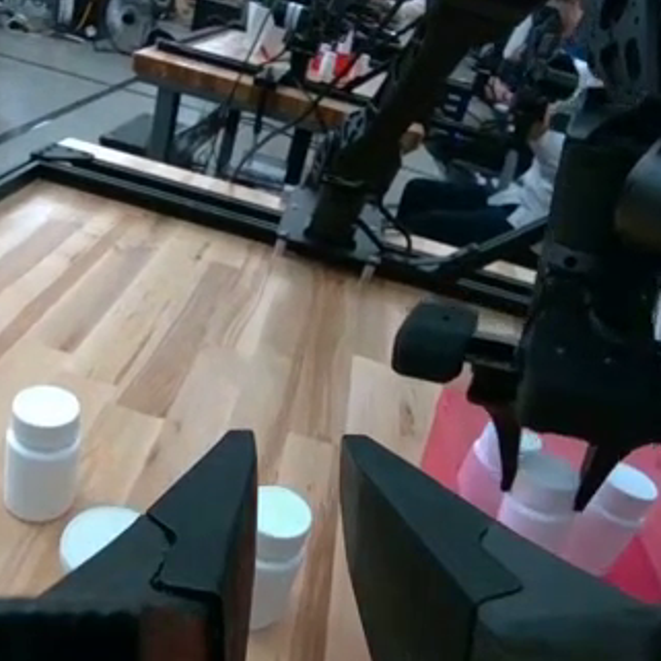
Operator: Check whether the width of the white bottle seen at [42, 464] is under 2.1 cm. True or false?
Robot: False.
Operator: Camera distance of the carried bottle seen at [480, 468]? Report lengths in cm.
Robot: 44.0
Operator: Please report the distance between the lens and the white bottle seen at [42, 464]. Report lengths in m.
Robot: 0.355
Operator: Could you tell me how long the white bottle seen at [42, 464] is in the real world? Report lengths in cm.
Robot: 7.9
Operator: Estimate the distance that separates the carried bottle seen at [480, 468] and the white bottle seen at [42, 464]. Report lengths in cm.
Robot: 27.8
